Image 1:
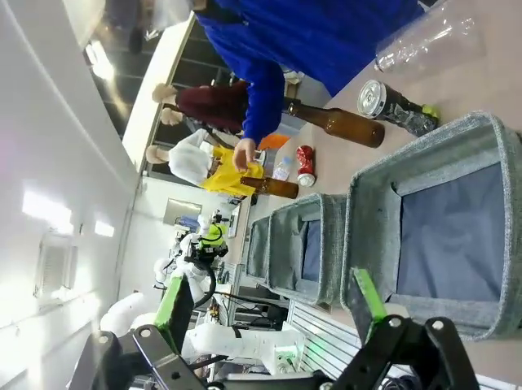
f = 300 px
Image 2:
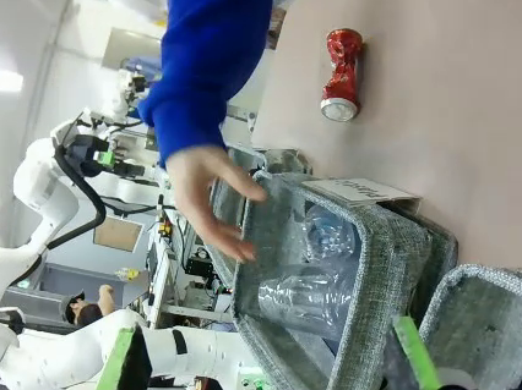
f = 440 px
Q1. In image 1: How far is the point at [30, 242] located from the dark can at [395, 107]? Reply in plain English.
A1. About 2818 millimetres, straight-line.

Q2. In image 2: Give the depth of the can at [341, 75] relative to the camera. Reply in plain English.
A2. Its depth is about 586 millimetres.

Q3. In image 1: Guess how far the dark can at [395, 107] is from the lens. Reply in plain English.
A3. Roughly 369 millimetres.

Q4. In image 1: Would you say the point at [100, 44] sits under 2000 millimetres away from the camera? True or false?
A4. False

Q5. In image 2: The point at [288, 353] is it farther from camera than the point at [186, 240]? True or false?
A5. False

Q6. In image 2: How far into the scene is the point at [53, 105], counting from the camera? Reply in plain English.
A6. Depth: 5072 millimetres.

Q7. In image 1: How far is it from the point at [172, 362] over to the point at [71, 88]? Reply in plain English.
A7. Close to 3226 millimetres.

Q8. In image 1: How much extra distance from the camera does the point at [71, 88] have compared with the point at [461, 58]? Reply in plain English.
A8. It's 2060 millimetres deeper.

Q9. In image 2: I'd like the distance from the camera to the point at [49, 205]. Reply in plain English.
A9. 955 millimetres from the camera.

